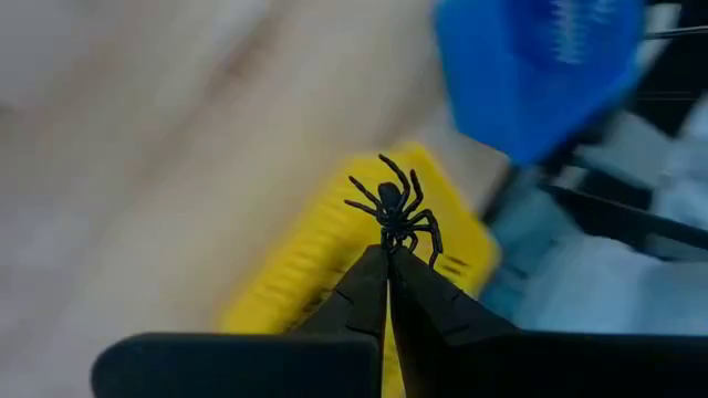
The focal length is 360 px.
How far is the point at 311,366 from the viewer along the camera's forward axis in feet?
0.11

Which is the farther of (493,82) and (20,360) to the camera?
(493,82)

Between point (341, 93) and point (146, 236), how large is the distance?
0.13 meters

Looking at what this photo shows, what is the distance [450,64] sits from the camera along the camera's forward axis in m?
0.24

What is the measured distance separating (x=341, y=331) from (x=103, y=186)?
0.498 feet

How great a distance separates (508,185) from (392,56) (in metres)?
0.17

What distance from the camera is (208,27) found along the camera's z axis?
6.46 inches

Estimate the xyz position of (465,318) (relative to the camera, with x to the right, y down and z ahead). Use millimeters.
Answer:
(19, 20, 63)

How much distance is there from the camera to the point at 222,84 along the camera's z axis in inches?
6.85

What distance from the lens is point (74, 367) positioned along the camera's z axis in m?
0.17

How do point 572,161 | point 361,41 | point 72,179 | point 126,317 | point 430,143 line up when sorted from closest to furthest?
1. point 72,179
2. point 126,317
3. point 361,41
4. point 430,143
5. point 572,161

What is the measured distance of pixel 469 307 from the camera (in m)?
0.07

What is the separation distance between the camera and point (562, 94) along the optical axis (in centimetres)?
28.3

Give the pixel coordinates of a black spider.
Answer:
[392, 212]

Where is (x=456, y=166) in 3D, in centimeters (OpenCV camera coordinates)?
(7.9, -2.8, 28.2)

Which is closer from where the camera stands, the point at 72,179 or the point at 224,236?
the point at 72,179

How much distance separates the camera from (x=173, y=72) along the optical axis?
16.1cm

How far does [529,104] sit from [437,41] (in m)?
0.11
